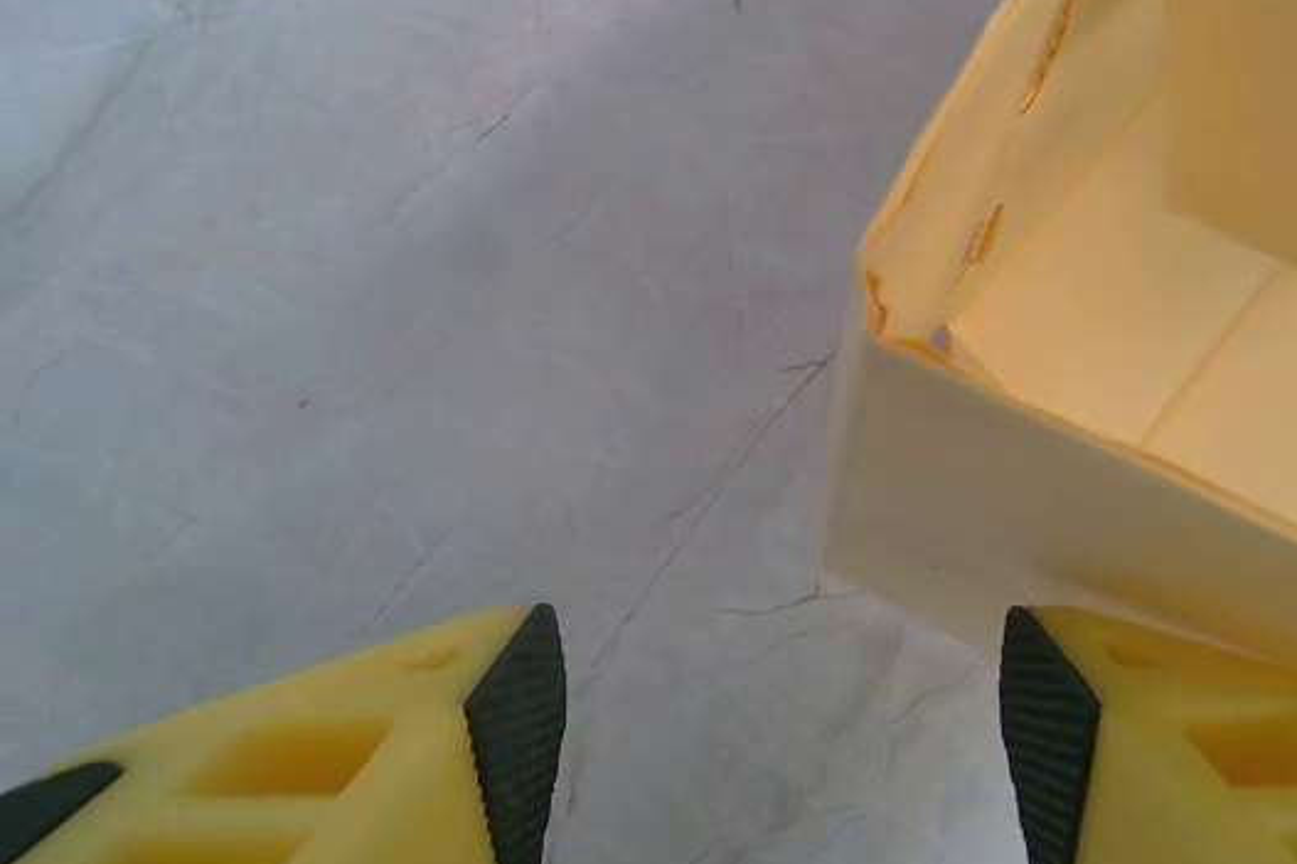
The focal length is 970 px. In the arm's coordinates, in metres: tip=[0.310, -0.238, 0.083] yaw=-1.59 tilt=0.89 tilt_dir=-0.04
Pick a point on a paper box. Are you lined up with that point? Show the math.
Paper box: pixel (1212, 345)
Where the gripper would land if it went straight down: (771, 693)
Error right in the image ≈ 0.078 m
Error up in the image ≈ 0.056 m
Image right, in the arm's axes = (cos(yaw), sin(yaw)) = (cos(-1.59), sin(-1.59)) = (-0.019, -1.000)
Image up, in the arm's axes = (-sin(yaw), cos(yaw)) = (1.000, -0.019)
Move = error right × image right + error up × image up = 0.078 × (-0.019, -1.000) + 0.056 × (1.000, -0.019) = (0.055, -0.079) m
New position = tip + move = (0.310, -0.238) + (0.055, -0.079) = (0.365, -0.317) m
Distance to move = √(0.055² + (-0.079)²) = 0.096 m
Lined up (within 0.02 m)? 0.096 ≥ 0.02, so no
